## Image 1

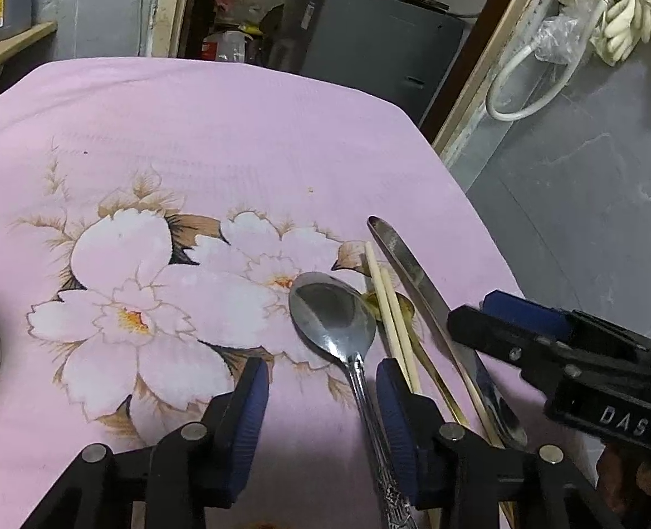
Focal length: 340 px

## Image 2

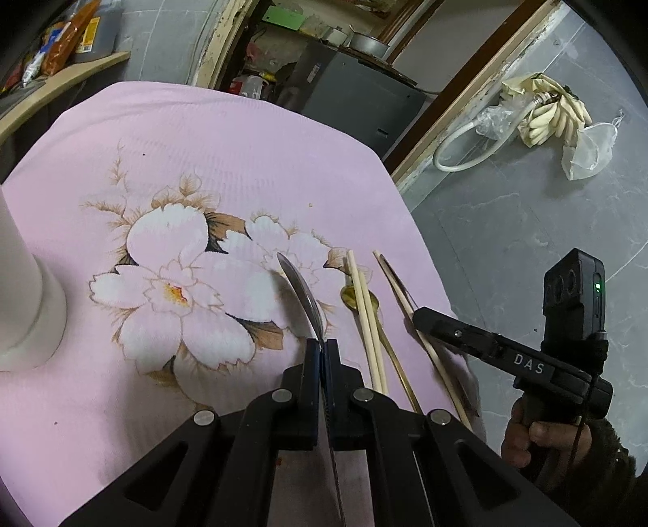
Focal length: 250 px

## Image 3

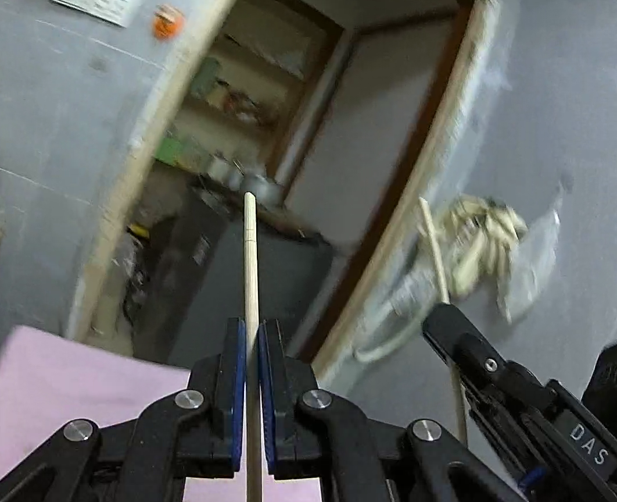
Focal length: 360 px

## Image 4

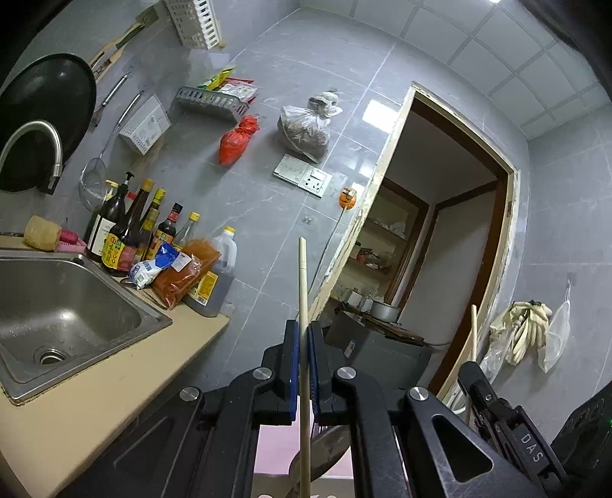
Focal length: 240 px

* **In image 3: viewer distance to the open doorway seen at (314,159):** 183.6 cm
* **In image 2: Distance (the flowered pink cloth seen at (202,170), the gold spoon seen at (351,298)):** 15.0 cm
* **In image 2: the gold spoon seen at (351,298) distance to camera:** 17.4 cm
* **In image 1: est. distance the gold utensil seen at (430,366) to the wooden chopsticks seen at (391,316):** 3.1 cm
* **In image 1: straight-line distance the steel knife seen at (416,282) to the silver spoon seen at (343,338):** 6.7 cm
